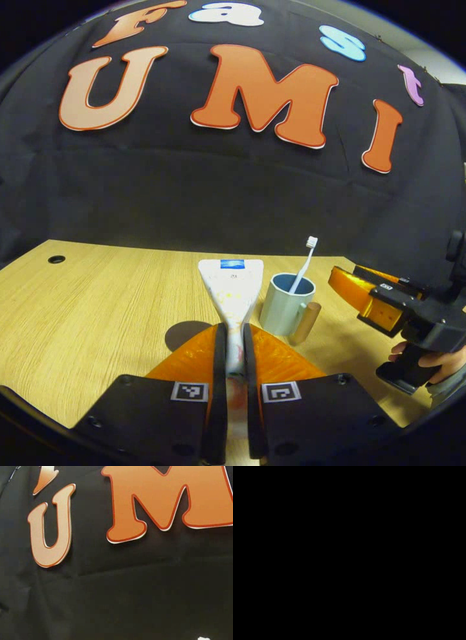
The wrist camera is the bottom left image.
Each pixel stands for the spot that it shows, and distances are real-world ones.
Prompt: What is the Euclidean distance between the spot at pixel (59,509) and the spot at pixel (202,535)?
Response: approximately 50.2 cm

Prompt: Estimate the distance from the camera to the spot at pixel (158,561).
Response: approximately 48.3 cm

Prompt: the spot at pixel (35,625) further than 50 cm from cam
Answer yes or no.
Response: yes

Prompt: quick check: the spot at pixel (59,509) or the spot at pixel (202,535) closer to cam?
Response: the spot at pixel (202,535)

Prompt: What's the range from the camera to the spot at pixel (189,555)?
Response: approximately 43.9 cm

Prompt: distance between the spot at pixel (151,614) and the spot at pixel (189,555)?
Response: approximately 21.4 cm

